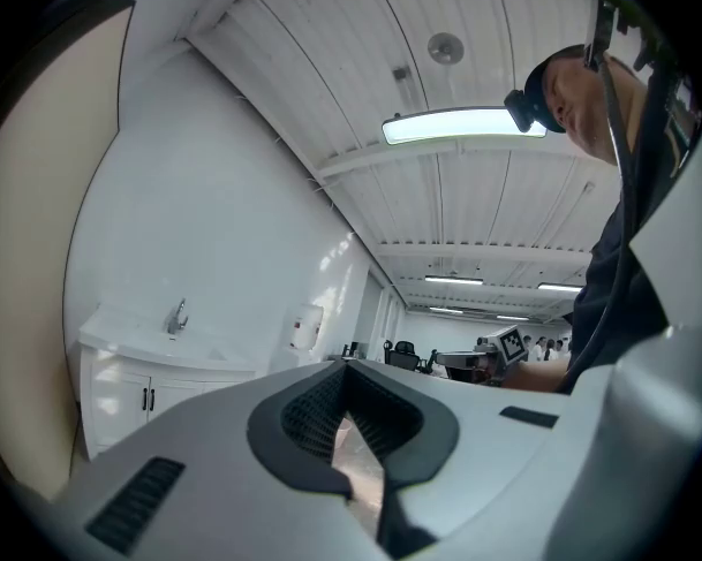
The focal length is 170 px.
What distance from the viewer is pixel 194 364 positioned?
0.645m

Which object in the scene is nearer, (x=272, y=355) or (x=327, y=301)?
(x=272, y=355)

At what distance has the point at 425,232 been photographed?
8.880ft

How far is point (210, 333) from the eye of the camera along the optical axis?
111.7 cm

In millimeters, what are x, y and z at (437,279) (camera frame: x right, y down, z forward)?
(1822, -21, 3491)

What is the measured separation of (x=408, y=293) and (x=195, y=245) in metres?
4.710

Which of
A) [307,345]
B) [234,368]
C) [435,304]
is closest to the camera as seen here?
[234,368]

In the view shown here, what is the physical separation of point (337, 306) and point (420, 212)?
187.6 cm

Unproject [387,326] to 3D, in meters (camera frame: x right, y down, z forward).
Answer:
(0.985, 1.230, 4.540)

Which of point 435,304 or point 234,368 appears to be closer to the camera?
point 234,368

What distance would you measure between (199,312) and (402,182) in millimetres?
2421

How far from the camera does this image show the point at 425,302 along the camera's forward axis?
14.974ft

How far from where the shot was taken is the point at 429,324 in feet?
15.371

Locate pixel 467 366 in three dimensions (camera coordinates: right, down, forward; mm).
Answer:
(250, 185, 316)

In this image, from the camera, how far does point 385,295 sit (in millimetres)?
4537

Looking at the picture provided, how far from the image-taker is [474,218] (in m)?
2.078

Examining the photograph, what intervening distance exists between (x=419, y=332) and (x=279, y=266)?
14.094 ft

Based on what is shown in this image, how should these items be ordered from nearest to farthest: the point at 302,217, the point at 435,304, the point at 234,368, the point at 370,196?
1. the point at 234,368
2. the point at 302,217
3. the point at 370,196
4. the point at 435,304

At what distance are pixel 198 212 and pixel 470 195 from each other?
8.919 ft

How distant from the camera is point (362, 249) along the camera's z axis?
3.352m

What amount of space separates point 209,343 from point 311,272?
1.365 meters

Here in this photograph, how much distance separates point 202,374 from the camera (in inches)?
27.41

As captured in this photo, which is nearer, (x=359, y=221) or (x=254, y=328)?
(x=254, y=328)
